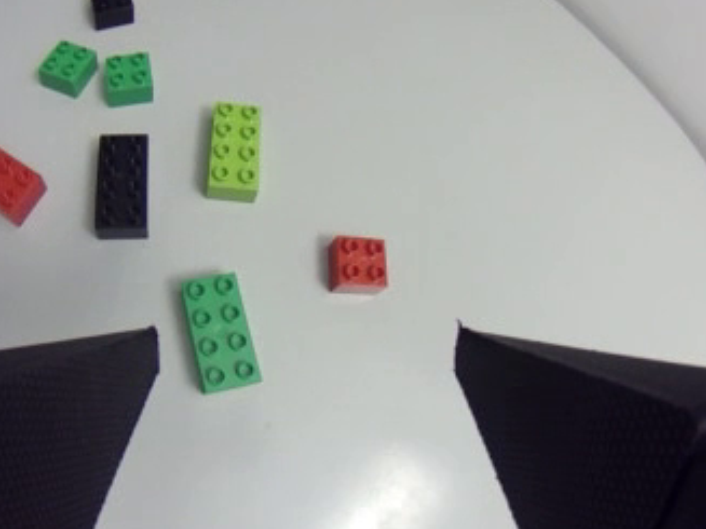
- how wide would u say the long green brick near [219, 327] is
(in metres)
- 0.033 m
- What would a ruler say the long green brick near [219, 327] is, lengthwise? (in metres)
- 0.064 m
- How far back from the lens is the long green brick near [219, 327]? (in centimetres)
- 25.6 cm
